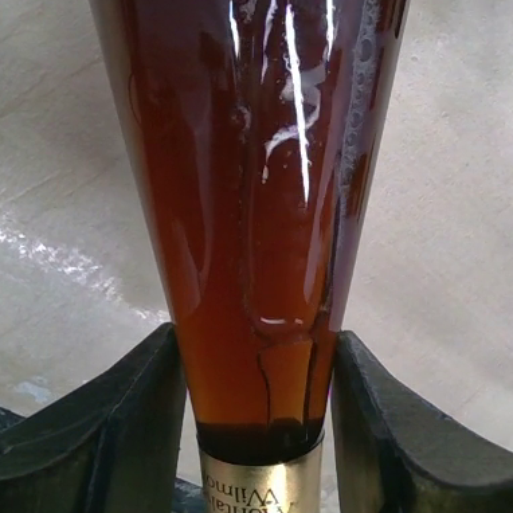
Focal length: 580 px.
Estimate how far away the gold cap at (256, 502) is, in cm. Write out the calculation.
Physical size ≈ 2.7 cm
Edge pixels: (206, 502), (318, 502)
Apparent size = 318 - 206 = 112 px
Depth = focal length × physical size / apparent size = 580 × 2.7 / 112 = 14.0 cm
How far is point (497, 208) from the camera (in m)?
0.264
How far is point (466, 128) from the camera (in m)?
0.241
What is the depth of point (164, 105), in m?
0.102
